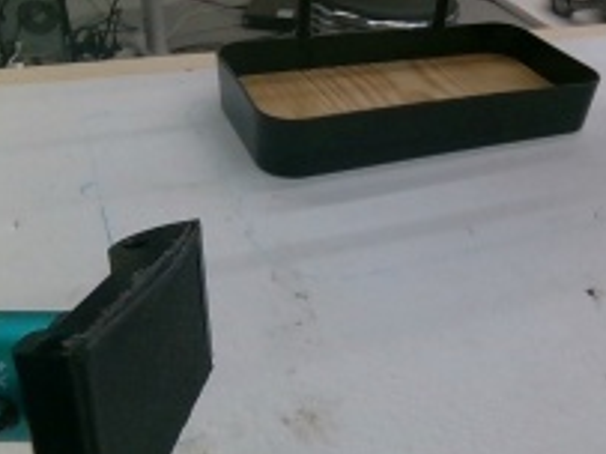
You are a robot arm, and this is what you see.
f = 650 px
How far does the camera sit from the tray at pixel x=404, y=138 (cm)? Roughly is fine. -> 31
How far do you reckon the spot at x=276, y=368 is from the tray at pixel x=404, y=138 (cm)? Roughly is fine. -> 15
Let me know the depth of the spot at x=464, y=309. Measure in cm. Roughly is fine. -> 24
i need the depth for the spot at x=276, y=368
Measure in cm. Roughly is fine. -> 22
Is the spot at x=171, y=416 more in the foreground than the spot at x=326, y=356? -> yes
